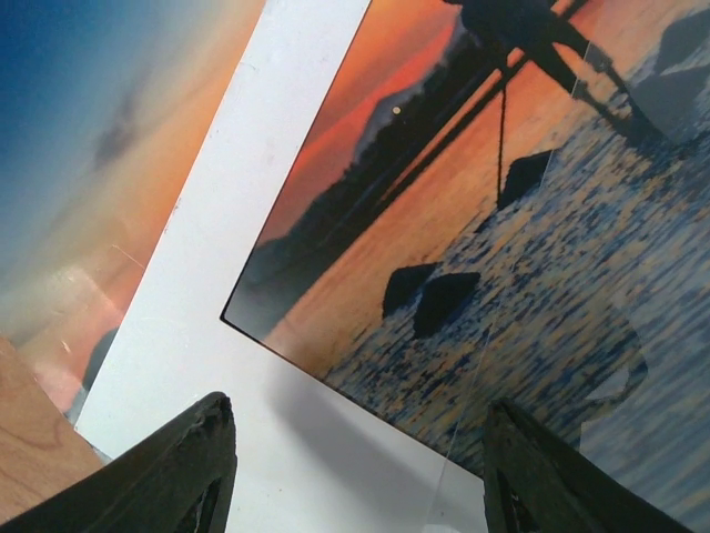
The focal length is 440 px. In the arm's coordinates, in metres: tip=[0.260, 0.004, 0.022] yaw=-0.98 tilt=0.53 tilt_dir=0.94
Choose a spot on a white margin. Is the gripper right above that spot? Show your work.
White margin: at (290, 156)
Going straight down, the gripper lands at: (371, 396)
Offset right in the image ≈ -0.021 m
Offset up in the image ≈ 0.061 m
Image right, in the arm's axes = (cos(yaw), sin(yaw)) = (cos(-0.98), sin(-0.98)) = (0.557, -0.830)
Image up, in the arm's axes = (-sin(yaw), cos(yaw)) = (0.830, 0.557)
Move = offset right × image right + offset up × image up = -0.021 × (0.557, -0.830) + 0.061 × (0.830, 0.557) = (0.039, 0.051) m
New position = tip + move = (0.260, 0.004) + (0.039, 0.051) = (0.299, 0.055) m
Length of the move = √(0.039² + 0.051²) = 0.064 m
Lined up (within 0.02 m)? 0.064 ≥ 0.02, so no
